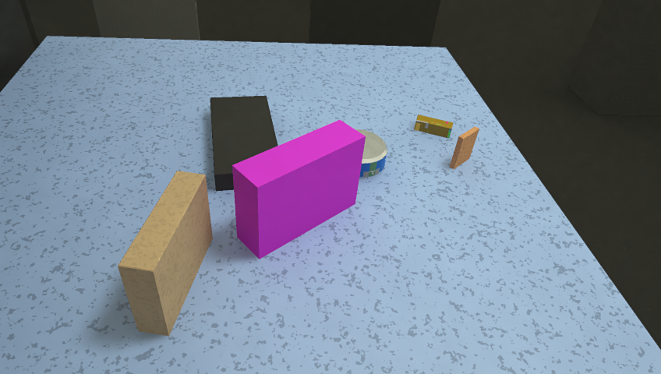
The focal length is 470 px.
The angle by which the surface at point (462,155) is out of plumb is 1 deg.
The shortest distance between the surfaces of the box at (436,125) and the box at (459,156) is 2.0 inches.
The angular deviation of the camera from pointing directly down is 50 deg.
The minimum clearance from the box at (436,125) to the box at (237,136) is 9.5 inches.
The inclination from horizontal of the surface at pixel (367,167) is 90 deg.
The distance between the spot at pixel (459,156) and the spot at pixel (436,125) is 3.6 inches.
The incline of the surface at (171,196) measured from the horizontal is 0 deg.
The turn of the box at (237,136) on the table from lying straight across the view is 78 deg.
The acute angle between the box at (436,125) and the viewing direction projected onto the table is 76 deg.
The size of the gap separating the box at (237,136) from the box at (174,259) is 3.4 inches.
